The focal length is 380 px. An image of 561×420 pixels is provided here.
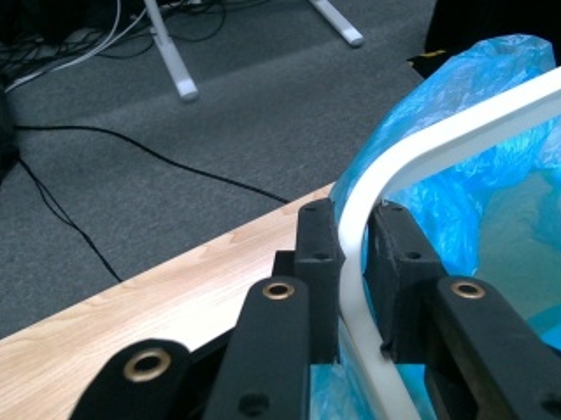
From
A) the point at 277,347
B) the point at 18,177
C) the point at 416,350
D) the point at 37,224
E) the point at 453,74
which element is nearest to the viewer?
the point at 277,347

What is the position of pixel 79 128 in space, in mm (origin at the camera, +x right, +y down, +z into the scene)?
(-733, -300, 1460)

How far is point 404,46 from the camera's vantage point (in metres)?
1.61

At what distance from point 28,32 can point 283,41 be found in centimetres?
107.1

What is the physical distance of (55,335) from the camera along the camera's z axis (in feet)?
1.40

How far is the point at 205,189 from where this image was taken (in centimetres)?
127.7

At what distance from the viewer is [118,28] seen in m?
1.71

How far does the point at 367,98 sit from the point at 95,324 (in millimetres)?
1285

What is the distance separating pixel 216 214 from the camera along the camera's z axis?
1.23 metres

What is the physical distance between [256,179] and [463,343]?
1.24m

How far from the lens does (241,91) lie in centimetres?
151.3

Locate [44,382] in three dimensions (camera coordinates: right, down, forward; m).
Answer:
(-0.237, 0.175, 0.403)

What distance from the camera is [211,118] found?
4.755ft

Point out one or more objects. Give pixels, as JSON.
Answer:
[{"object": "white plastic rectangular ring", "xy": [502, 109]}]

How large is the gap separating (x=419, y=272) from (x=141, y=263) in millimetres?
1174

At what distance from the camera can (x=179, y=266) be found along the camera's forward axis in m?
0.46

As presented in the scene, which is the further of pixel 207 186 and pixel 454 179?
pixel 207 186

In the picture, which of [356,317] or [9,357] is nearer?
[356,317]
